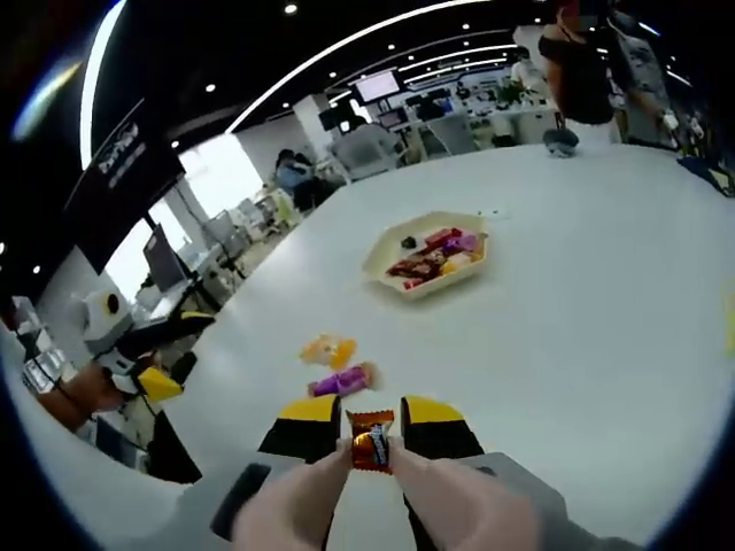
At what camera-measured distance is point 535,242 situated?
30.9 centimetres

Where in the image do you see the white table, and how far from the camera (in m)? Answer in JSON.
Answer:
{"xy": [575, 344], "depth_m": 0.177}

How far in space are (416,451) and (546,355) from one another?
20.2 centimetres

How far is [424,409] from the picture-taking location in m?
0.090

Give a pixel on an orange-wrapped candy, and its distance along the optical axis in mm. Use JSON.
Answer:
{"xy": [371, 444], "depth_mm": 93}

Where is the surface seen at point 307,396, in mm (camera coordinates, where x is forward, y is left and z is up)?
(278, 82, -142)

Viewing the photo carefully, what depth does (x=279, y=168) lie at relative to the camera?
8.149 ft

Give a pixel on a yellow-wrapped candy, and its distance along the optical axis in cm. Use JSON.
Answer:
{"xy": [324, 349], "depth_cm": 30.4}

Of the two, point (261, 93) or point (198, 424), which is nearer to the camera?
point (198, 424)

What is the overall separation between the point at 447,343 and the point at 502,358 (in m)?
0.066

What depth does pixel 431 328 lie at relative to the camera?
284mm

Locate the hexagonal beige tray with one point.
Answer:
(426,282)

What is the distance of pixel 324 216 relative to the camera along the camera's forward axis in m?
0.866

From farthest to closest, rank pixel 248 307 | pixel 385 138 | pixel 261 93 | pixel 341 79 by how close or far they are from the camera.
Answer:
pixel 341 79
pixel 261 93
pixel 385 138
pixel 248 307

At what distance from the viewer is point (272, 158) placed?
16.406 ft

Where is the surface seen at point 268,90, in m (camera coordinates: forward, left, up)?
(3.075, 1.899, 3.560)

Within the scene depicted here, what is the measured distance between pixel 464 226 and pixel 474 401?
0.300m

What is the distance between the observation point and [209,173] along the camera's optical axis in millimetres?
3877

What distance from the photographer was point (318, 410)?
0.084 m

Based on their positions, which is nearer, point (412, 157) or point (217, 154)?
point (412, 157)

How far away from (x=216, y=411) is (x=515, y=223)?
24.25 inches

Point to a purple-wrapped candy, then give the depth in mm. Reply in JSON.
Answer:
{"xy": [340, 380], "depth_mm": 259}
